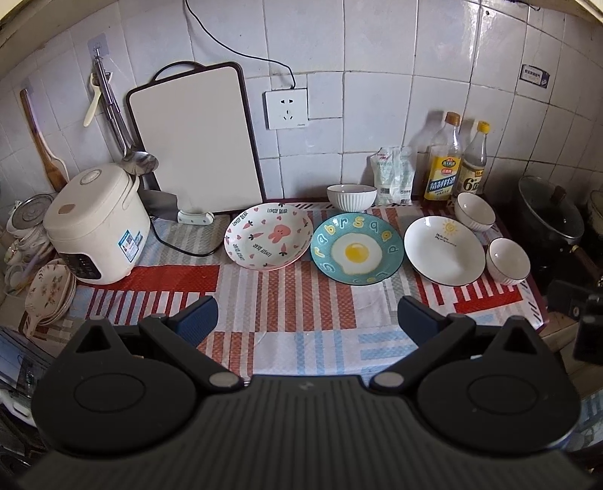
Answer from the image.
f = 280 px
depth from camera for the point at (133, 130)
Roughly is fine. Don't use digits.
Five hundred forty-nine millimetres

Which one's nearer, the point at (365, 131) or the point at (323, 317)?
The point at (323, 317)

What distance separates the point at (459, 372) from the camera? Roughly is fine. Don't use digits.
Fifty-seven millimetres

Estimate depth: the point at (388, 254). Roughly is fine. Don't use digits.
Five hundred eighty-seven millimetres

